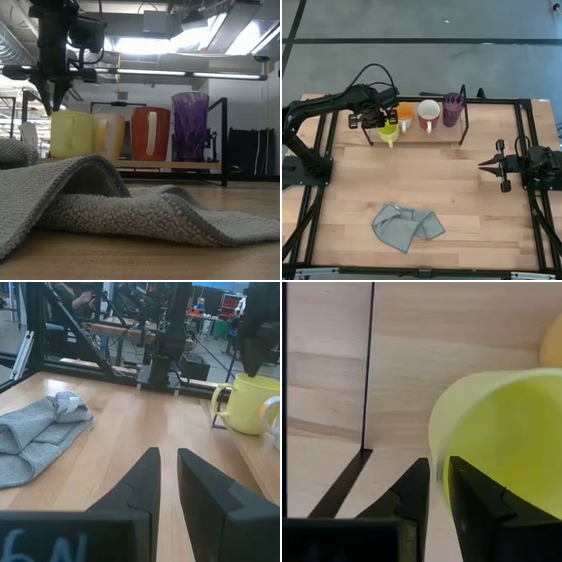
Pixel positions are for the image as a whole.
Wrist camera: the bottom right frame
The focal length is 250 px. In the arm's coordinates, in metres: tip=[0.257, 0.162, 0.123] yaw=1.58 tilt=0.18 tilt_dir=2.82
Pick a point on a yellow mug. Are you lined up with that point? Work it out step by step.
Yellow mug: pixel (539, 445)
Where the gripper would land: (416, 429)
Gap right in the picture ≈ 0.070 m
Gap up in the picture ≈ -0.001 m
Picture right, in the arm's axes = (cos(yaw), sin(yaw)) = (cos(1.58), sin(1.58)) = (-0.009, 1.000)
Picture up, in the arm's axes = (-sin(yaw), cos(yaw)) = (-1.000, -0.009)
Move = gap right × picture right + gap up × picture up = 0.070 × (-0.009, 1.000) + (-0.001) × (-1.000, -0.009) = (0.000, 0.070) m
New position = tip + move = (0.257, 0.162) + (0.000, 0.070) = (0.257, 0.232) m
Length of the move = √(0.000² + 0.070²) = 0.070 m
Lined up (within 0.02 m)? 0.070 ≥ 0.02, so no
